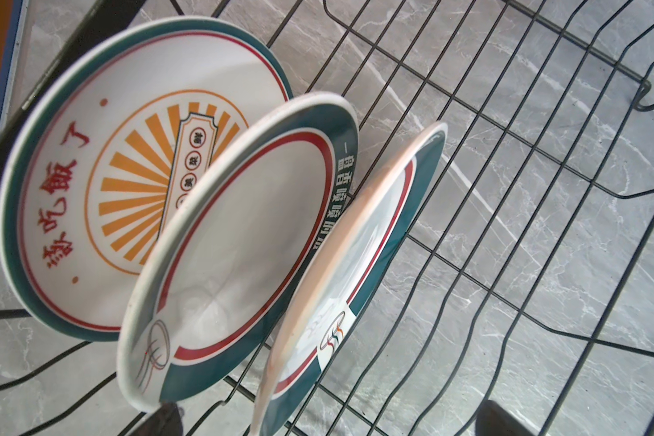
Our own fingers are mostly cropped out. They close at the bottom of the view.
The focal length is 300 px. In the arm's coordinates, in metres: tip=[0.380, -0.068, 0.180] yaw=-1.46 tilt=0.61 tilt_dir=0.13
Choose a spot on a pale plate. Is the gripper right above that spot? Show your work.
Pale plate: at (154, 101)
Going straight down, the gripper lands at: (329, 346)
Error right in the picture: about -0.080 m
Error up in the picture: about 0.122 m
Picture right, in the arm's axes = (cos(yaw), sin(yaw)) = (cos(-1.46), sin(-1.46)) = (0.111, -0.994)
Picture up, in the arm's axes = (-sin(yaw), cos(yaw)) = (0.994, 0.111)
Move = error right * picture right + error up * picture up = -0.080 * (0.111, -0.994) + 0.122 * (0.994, 0.111) = (0.112, 0.093) m
New position = tip + move = (0.380, -0.068) + (0.112, 0.093) = (0.492, 0.025) m
Length of the move = sqrt(0.112^2 + 0.093^2) = 0.146 m
Lined up (within 0.02 m)? 0.146 >= 0.02, so no
